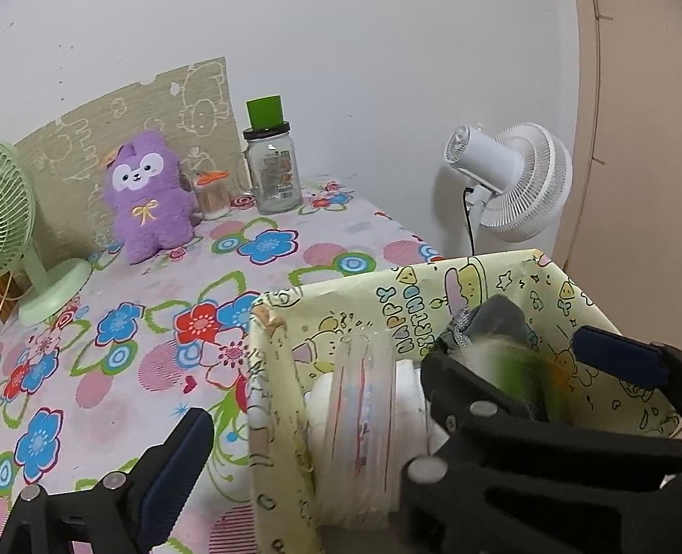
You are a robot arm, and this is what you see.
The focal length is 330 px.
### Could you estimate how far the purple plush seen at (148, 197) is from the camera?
442 millimeters or so.

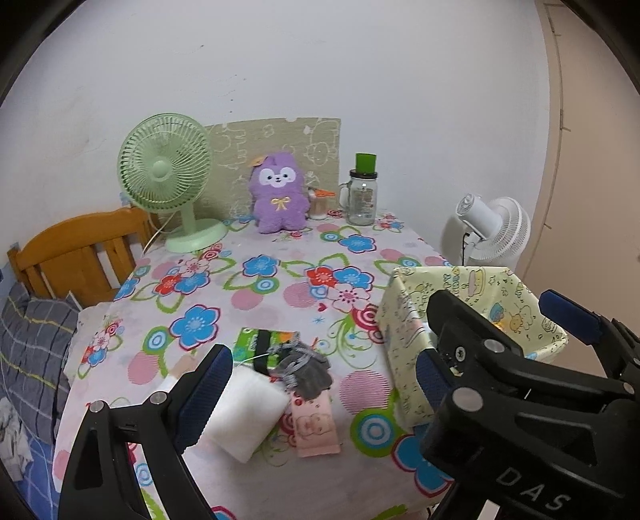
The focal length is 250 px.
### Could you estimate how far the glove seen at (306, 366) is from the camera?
225 millimeters or so.

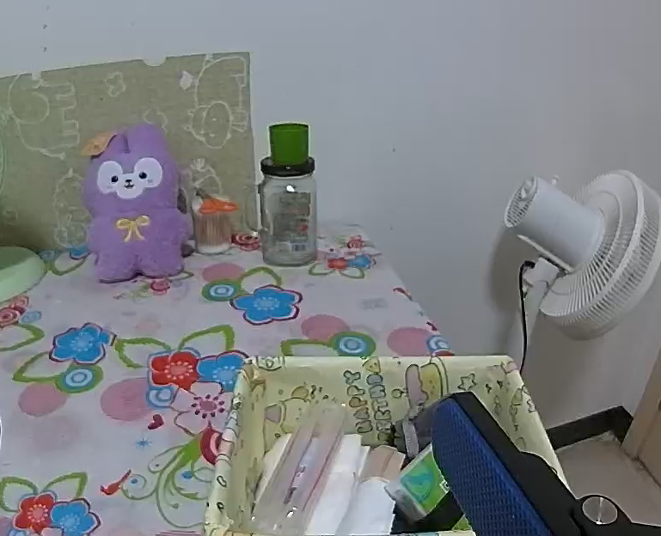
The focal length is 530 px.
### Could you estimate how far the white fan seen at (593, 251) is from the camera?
786 millimeters or so.

